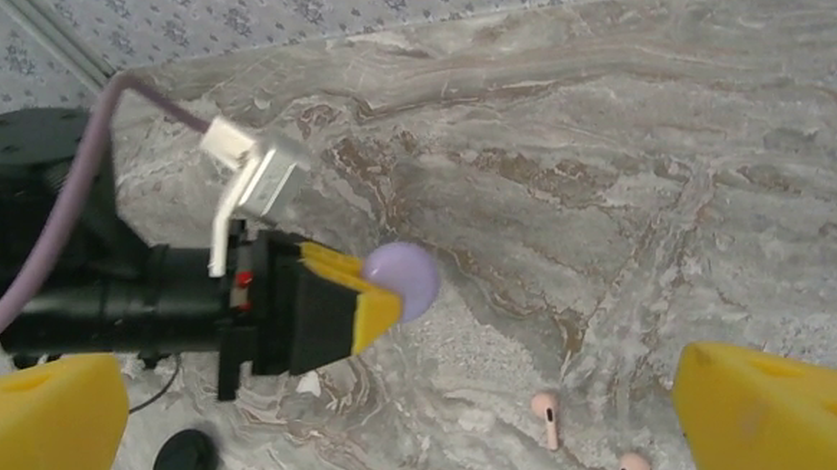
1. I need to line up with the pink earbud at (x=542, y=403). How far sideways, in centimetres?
right by 9.4 centimetres
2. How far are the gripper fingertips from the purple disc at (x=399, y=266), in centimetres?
23.8 centimetres
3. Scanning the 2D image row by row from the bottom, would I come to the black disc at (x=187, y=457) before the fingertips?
yes
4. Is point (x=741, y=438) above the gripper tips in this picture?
no
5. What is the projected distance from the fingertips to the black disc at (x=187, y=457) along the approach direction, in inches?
8.3 inches
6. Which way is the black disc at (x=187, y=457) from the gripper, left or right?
left
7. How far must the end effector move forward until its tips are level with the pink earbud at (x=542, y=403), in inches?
7.2 inches
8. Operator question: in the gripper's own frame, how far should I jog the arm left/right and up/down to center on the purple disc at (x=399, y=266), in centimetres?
right by 0.3 centimetres, down by 12.4 centimetres
